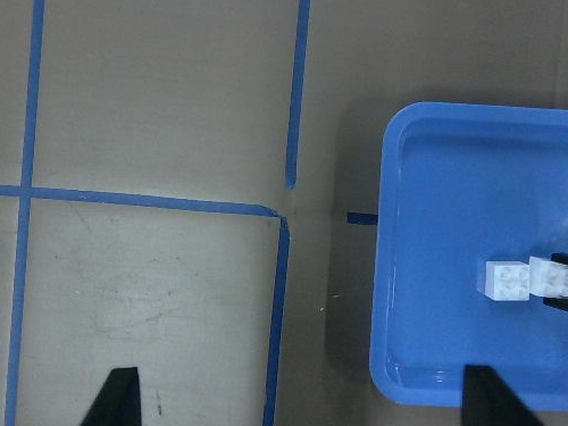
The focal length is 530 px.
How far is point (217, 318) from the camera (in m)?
0.49
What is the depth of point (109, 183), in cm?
48.8
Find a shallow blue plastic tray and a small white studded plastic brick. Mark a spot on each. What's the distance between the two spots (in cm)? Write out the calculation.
Shallow blue plastic tray: at (485, 183), depth ≈ 48.8 cm
Small white studded plastic brick: at (551, 277), depth ≈ 46.6 cm
Difference in the image plane ≈ 9.7 cm
Depth difference = 48.8 - 46.6 = 2.2 cm
Total distance = √(difference in the image plane² + depth difference²) = √(9.7² + 2.2²) = 9.9 cm
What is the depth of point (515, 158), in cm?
48.7
